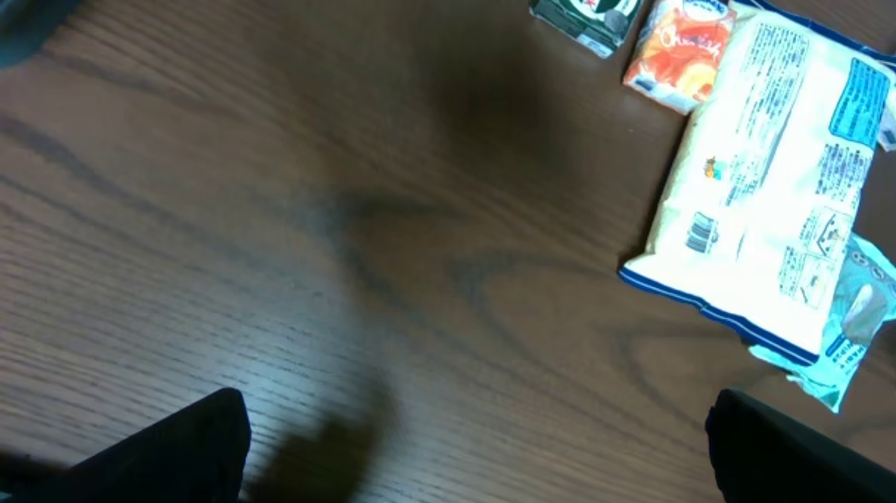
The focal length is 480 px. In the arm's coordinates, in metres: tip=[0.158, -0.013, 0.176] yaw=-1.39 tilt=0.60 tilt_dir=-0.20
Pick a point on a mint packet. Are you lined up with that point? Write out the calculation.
Mint packet: at (877, 297)
Going straight down, the gripper lands at: (390, 335)
Offset right in the picture ~ 0.335 m
Offset up in the picture ~ 0.026 m
Picture right, in the arm's axes = (cos(yaw), sin(yaw)) = (cos(-1.39), sin(-1.39)) = (0.180, -0.984)
Picture up, in the arm's axes = (-sin(yaw), cos(yaw)) = (0.984, 0.180)
Move = offset right * picture right + offset up * picture up = 0.335 * (0.180, -0.984) + 0.026 * (0.984, 0.180) = (0.086, -0.325) m
Goal = tip + move = (0.158, -0.013) + (0.086, -0.325) = (0.244, -0.338) m
Length of the move = sqrt(0.086**2 + (-0.325)**2) = 0.336 m
Lined up (within 0.02 m)? 0.336 >= 0.02, so no
